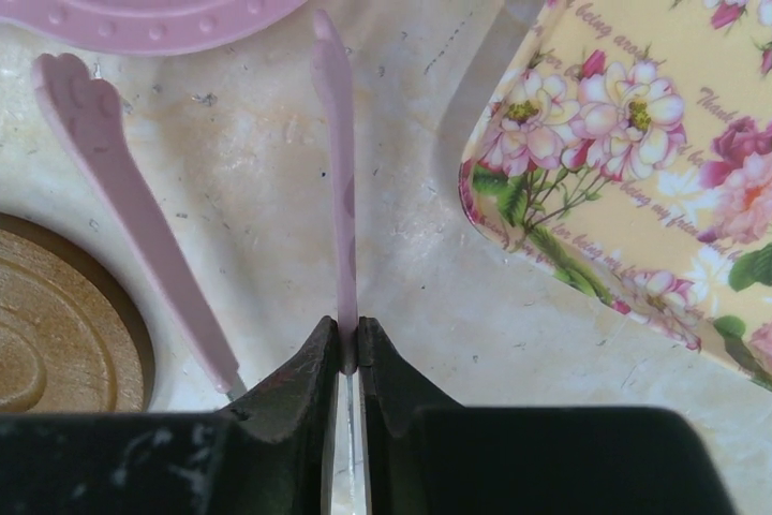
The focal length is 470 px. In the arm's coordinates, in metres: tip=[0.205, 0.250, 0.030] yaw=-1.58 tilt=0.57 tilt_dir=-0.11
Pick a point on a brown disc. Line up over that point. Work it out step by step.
Brown disc: at (27, 343)
Spot straight below the gripper: (349, 308)
Gap right in the image ≈ -0.110 m
Gap up in the image ≈ -0.011 m
Image right, in the arm's axes = (cos(yaw), sin(yaw)) = (cos(-1.58), sin(-1.58)) = (-0.009, -1.000)
Image up, in the arm's axes = (-sin(yaw), cos(yaw)) = (1.000, -0.009)
Move = gap right * image right + gap up * image up = -0.110 * (-0.009, -1.000) + (-0.011) * (1.000, -0.009) = (-0.010, 0.110) m
Goal = tip + move = (0.205, 0.250) + (-0.010, 0.110) = (0.195, 0.360) m
Length of the move = sqrt((-0.010)^2 + 0.110^2) = 0.110 m
Already lined up (within 0.02 m)? 0.110 >= 0.02, so no
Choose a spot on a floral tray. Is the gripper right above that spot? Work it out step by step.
Floral tray: at (639, 166)
Spot straight below the gripper: (349, 308)
Gap right in the image ≈ 0.097 m
Gap up in the image ≈ 0.049 m
Image right, in the arm's axes = (cos(yaw), sin(yaw)) = (cos(-1.58), sin(-1.58)) = (-0.009, -1.000)
Image up, in the arm's axes = (-sin(yaw), cos(yaw)) = (1.000, -0.009)
Move = gap right * image right + gap up * image up = 0.097 * (-0.009, -1.000) + 0.049 * (1.000, -0.009) = (0.048, -0.097) m
Goal = tip + move = (0.205, 0.250) + (0.048, -0.097) = (0.253, 0.153) m
Length of the move = sqrt(0.048^2 + (-0.097)^2) = 0.108 m
Lined up (within 0.02 m)? 0.108 >= 0.02, so no
